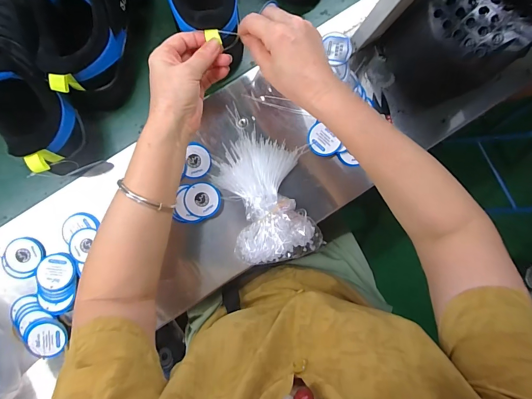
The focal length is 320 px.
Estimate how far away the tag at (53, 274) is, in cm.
43.6
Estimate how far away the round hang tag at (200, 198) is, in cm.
44.2
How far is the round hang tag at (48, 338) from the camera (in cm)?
42.4
